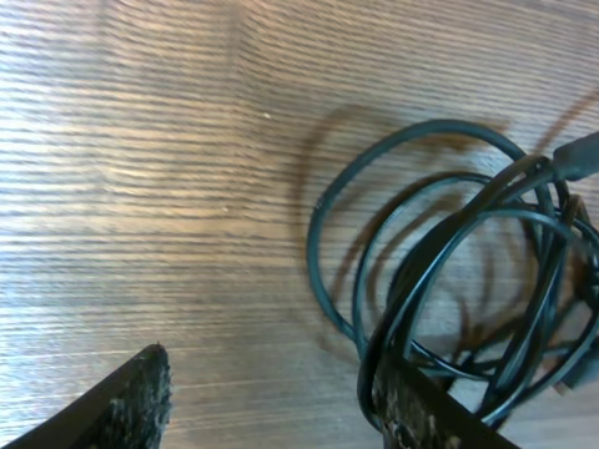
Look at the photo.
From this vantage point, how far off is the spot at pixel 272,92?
5.0 in from the camera.
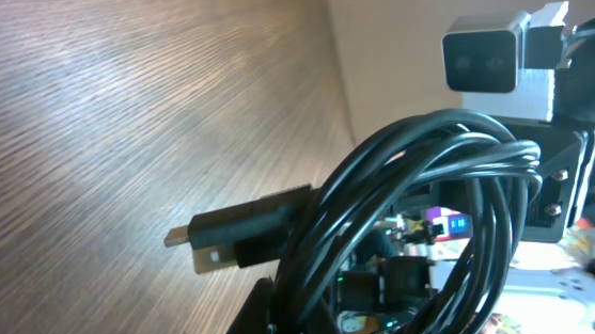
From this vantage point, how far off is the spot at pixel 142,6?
9.4 in from the camera.
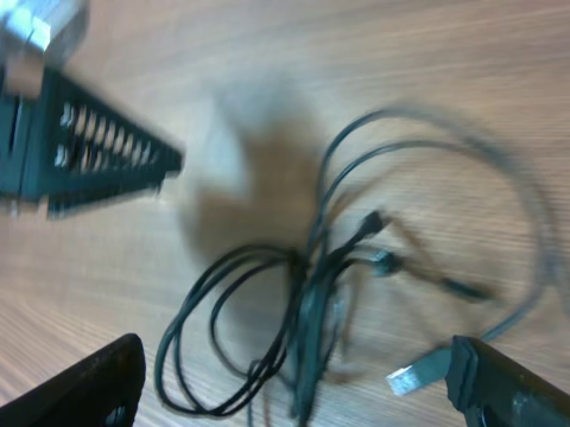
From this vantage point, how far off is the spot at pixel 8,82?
7.3 in from the camera.
